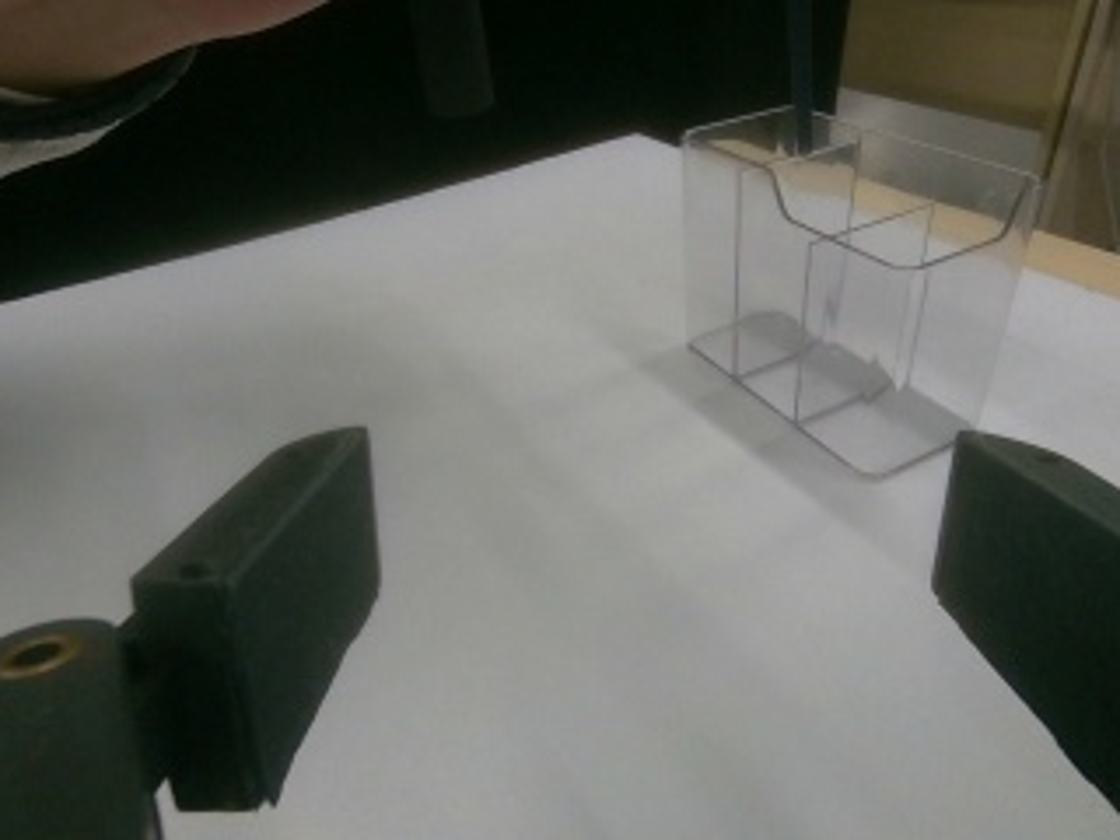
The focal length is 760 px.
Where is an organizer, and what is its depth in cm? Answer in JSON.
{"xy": [890, 351], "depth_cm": 24.6}
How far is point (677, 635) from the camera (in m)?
0.232
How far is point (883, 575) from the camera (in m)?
0.244
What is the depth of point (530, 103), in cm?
108.2
